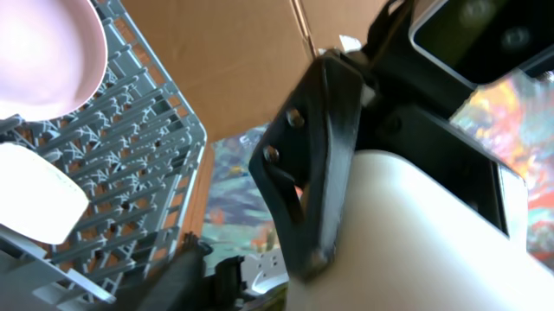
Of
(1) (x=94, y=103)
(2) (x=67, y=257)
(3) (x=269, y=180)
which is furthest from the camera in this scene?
(1) (x=94, y=103)

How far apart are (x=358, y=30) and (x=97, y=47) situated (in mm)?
654

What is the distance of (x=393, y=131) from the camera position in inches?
5.04

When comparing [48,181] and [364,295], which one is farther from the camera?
[48,181]

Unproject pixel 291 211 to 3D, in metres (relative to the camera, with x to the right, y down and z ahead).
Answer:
(0.005, 0.019, 0.098)

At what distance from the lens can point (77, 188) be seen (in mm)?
298

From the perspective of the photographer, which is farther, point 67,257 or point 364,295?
point 67,257

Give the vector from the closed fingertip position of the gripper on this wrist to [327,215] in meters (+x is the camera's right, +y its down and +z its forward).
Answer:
(0.015, -0.017, -0.018)

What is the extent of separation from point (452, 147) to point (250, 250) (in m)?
1.156

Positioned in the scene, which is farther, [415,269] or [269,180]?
[269,180]

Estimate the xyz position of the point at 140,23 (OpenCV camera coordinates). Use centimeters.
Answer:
(-35.8, -34.6, 72.7)

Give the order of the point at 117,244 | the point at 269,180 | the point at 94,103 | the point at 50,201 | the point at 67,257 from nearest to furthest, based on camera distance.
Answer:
1. the point at 269,180
2. the point at 50,201
3. the point at 67,257
4. the point at 117,244
5. the point at 94,103

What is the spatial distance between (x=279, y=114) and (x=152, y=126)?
1.950 feet

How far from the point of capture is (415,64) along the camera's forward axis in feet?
0.395

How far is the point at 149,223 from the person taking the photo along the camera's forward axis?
1.658 feet

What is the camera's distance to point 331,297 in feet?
0.225

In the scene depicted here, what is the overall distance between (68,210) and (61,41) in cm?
19.4

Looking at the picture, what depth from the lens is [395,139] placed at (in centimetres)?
13.0

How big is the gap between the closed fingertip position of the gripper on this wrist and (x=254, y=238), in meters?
1.127

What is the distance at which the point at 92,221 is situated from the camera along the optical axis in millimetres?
425

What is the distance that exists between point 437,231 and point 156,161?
2.042 ft

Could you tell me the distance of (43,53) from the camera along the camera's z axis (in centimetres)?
32.0

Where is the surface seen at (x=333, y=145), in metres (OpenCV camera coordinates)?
(0.017, -0.003, 0.088)

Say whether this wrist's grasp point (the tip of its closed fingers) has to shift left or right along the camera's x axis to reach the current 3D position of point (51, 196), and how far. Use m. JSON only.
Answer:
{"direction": "left", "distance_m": 0.214}

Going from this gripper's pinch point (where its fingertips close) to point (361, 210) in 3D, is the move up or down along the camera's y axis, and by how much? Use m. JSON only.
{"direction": "up", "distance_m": 0.018}

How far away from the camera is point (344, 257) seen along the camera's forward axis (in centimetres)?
7.3

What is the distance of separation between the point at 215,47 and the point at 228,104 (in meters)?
0.174
